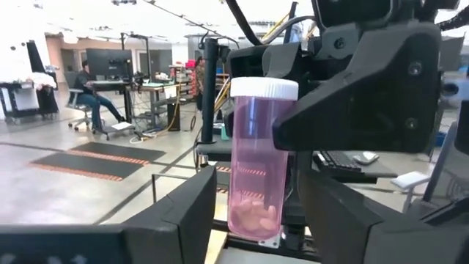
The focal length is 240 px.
What depth does the camera see the white cap at (264, 87) at? In cm, please.
Answer:
8.8
What's the real length of the white cap at (264, 87), longest dimension? In cm, please.
Answer:
2.6
